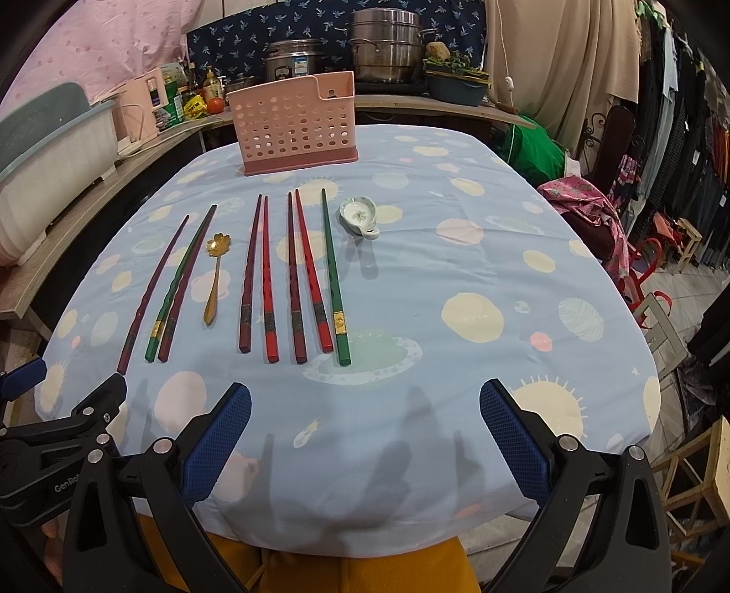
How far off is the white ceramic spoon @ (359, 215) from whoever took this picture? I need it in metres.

0.284

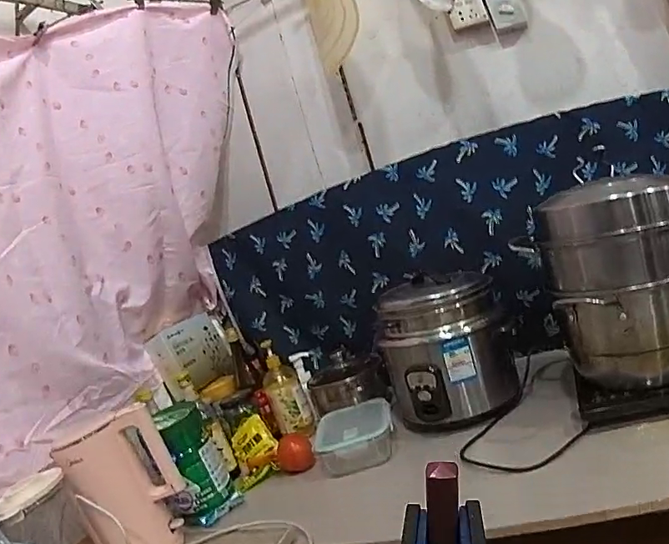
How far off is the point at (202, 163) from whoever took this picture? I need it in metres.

1.314

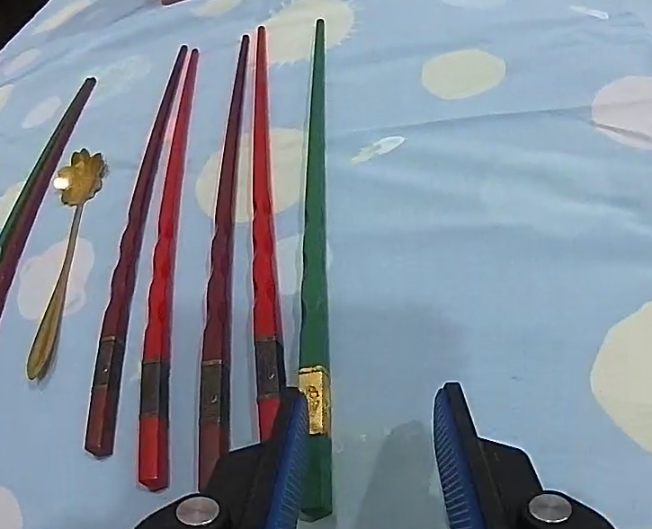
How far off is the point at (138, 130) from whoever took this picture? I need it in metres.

0.262

